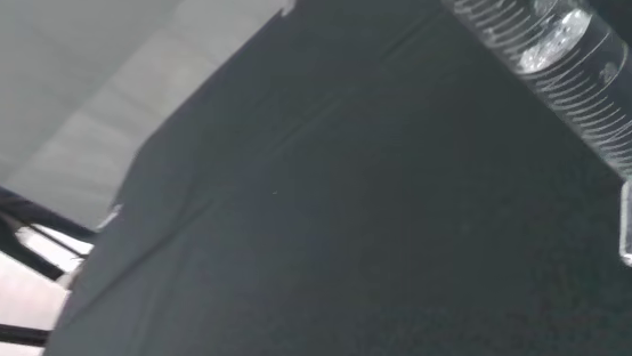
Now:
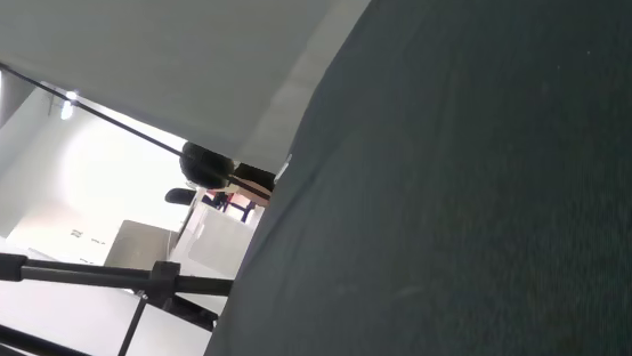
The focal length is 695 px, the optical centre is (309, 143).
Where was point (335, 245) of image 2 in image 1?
[224, 319]
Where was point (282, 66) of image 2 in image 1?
[79, 97]
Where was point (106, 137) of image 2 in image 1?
out of view
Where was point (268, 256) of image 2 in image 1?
[109, 313]
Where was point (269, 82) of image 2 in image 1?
[62, 111]
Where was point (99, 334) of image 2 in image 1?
out of view
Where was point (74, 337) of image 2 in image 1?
out of view
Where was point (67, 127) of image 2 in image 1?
out of view
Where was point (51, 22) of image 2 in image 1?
out of view
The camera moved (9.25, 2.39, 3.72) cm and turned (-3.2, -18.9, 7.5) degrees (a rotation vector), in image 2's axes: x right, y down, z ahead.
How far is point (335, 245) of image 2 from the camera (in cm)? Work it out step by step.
In image 1: (224, 319)
Lens distortion: small
Corrected for the turn = (224, 319) rotated by (3.2, 18.9, -7.5) degrees = (476, 275)
Disparity in x = 476 - 335 = 141 px
Pixels from centre = 476 - 309 = 167 px
Depth = (focal length · move right - pixels from centre · move ahead) / disparity = (695 · 9.25 - 167 · 3.72) / 141 = (6428.75 - 621.24) / 141 = 5807.51 / 141 = 41.2 cm
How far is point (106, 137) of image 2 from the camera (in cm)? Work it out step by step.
In image 1: out of view, so can't triangulate
Depth by eye ≈ 817.4 cm
